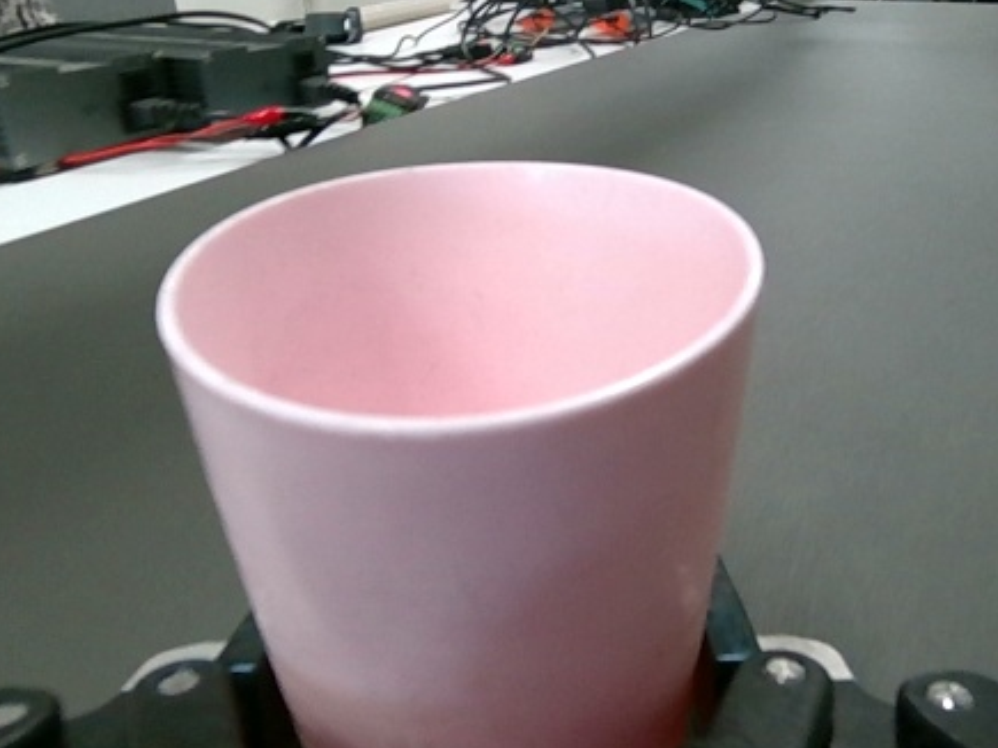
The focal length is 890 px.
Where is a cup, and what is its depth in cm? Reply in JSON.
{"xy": [459, 377], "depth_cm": 14.4}
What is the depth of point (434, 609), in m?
0.09
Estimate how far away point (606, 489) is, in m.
0.08
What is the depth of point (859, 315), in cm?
30.3
